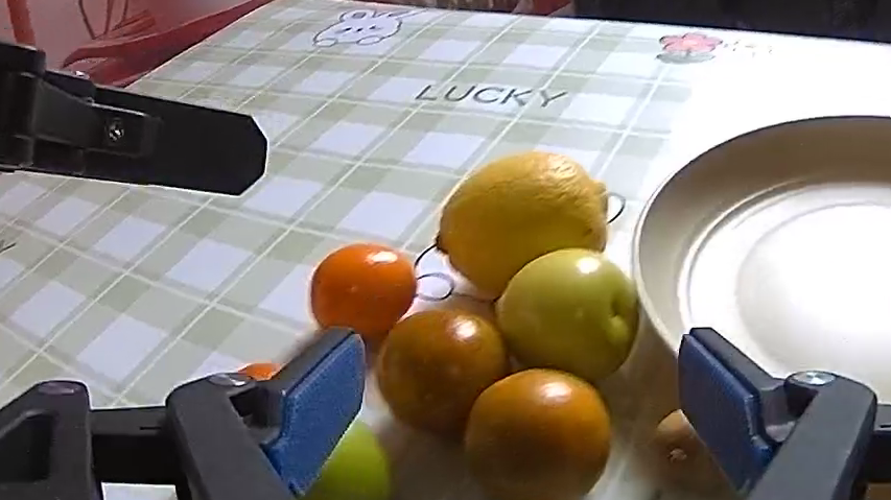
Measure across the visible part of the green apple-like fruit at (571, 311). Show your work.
Physical size ≈ 4.5 cm
Opposite edges: (501, 296), (636, 326)
Apparent size = √((636 - 501)² + (326 - 296)²) = 138 px
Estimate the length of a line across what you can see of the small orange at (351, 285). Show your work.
Physical size ≈ 4.0 cm
Opposite edges: (312, 276), (412, 300)
Apparent size = √((412 - 312)² + (300 - 276)²) = 103 px
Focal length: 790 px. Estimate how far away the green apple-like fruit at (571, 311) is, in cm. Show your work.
Distance = focal length · physical size / apparent size = 790 · 4.5 / 138 = 25.8 cm
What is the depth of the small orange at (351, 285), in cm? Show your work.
Distance = focal length · physical size / apparent size = 790 · 4.0 / 103 = 30.7 cm
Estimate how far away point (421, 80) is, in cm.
49.9
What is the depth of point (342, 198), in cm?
39.1
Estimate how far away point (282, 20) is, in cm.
65.2
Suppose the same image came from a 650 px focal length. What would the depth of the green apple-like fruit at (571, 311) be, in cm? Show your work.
Distance = focal length · physical size / apparent size = 650 · 4.5 / 138 = 21.2 cm
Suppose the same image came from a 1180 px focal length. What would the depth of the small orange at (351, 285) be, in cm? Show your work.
Distance = focal length · physical size / apparent size = 1180 · 4.0 / 103 = 45.8 cm
